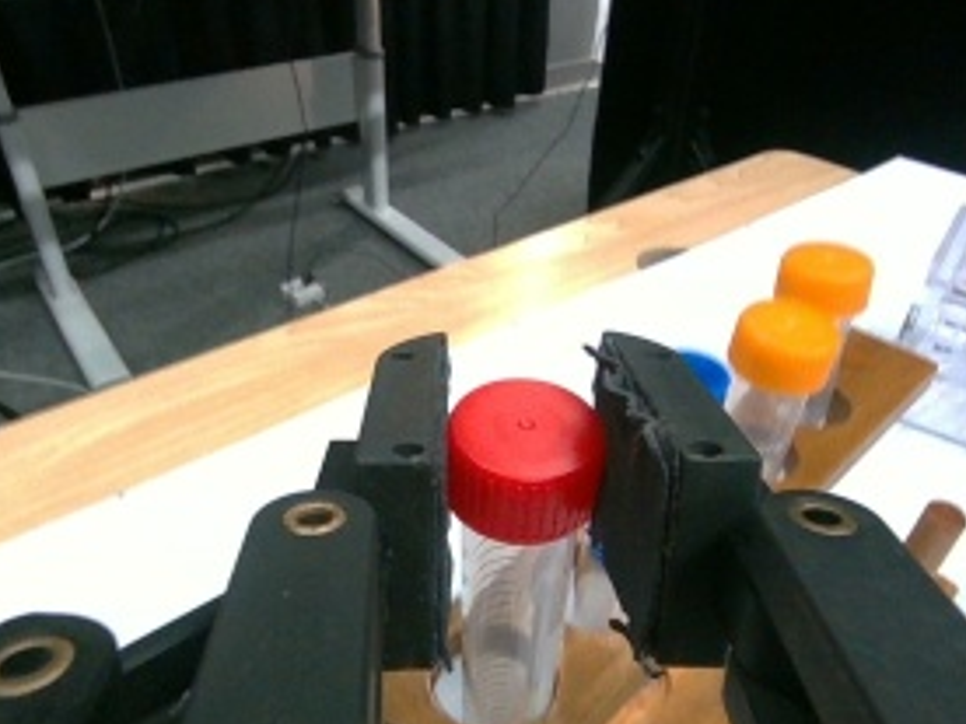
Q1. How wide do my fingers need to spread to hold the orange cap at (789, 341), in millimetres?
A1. Approximately 19mm

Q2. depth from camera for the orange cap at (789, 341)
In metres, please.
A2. Approximately 0.154m

